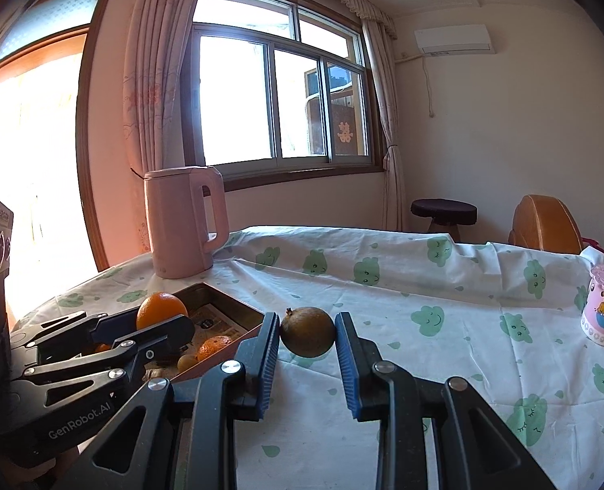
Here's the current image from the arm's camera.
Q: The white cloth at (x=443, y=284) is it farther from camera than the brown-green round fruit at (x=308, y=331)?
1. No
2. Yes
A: 2
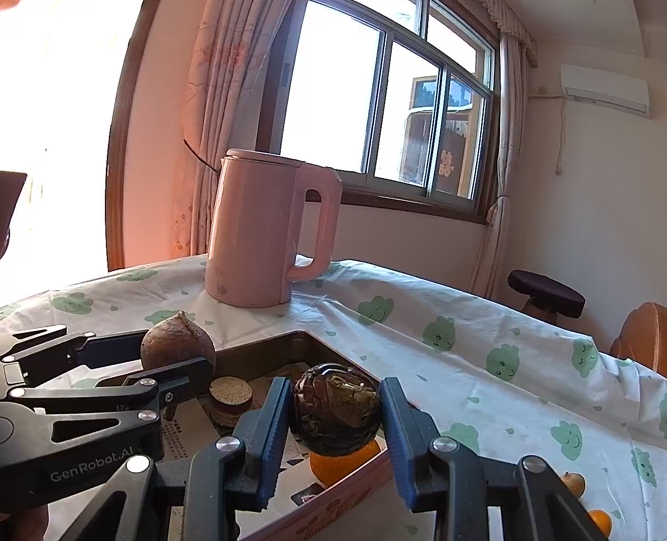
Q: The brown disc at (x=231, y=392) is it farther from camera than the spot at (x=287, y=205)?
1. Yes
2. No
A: 2
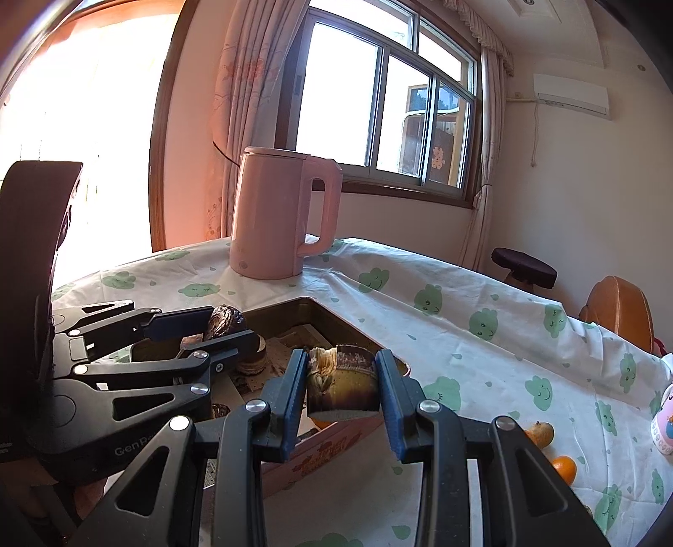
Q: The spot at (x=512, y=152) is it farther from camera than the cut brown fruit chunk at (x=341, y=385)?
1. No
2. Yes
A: 2
